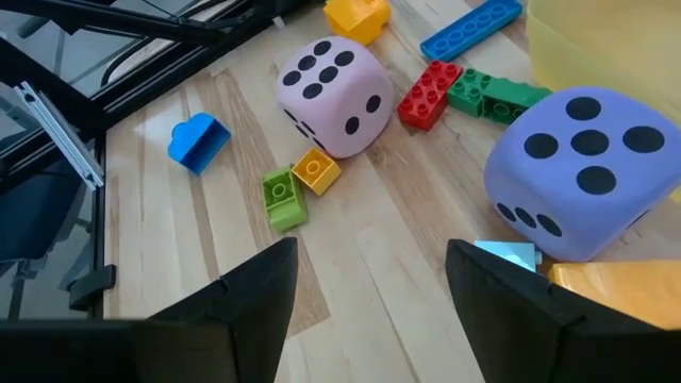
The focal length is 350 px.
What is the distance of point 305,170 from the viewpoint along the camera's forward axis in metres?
0.327

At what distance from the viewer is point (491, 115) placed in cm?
30.2

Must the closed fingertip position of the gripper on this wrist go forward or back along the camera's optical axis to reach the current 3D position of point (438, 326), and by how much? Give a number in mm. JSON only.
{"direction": "forward", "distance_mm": 136}

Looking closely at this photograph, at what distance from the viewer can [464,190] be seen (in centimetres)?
28.3

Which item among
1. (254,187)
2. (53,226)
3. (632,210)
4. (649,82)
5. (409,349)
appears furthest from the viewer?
(53,226)

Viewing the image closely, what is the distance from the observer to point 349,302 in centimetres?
27.4

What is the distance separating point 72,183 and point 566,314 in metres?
1.384

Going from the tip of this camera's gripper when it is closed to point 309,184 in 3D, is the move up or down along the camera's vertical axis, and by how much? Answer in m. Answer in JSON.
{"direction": "up", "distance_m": 0.027}

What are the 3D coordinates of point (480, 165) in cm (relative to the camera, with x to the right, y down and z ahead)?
(11.5, -2.3, 28.7)

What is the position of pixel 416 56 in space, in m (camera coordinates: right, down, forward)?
(0.079, -0.145, 0.367)

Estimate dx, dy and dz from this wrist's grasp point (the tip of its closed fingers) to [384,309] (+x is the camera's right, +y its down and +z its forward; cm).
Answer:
(2.2, 6.9, 15.4)

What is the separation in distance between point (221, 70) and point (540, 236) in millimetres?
440

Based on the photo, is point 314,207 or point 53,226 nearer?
point 314,207

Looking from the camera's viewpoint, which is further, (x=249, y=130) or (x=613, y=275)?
(x=249, y=130)

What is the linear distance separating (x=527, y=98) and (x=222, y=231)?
11.77 inches

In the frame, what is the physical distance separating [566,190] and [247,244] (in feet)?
0.865

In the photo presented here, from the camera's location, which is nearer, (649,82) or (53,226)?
(649,82)

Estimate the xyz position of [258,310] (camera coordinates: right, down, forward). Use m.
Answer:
(-0.017, 0.024, 0.070)

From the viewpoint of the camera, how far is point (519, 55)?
0.322 m

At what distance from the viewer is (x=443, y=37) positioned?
1.155 feet

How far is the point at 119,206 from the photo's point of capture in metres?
0.425

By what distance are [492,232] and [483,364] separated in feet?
0.634

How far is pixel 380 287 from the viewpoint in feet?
0.889

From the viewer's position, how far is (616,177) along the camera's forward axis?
174mm

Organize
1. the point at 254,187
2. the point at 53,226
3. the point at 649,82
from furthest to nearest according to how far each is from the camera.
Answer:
the point at 53,226 > the point at 254,187 > the point at 649,82

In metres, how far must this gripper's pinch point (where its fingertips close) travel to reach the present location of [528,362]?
0.051
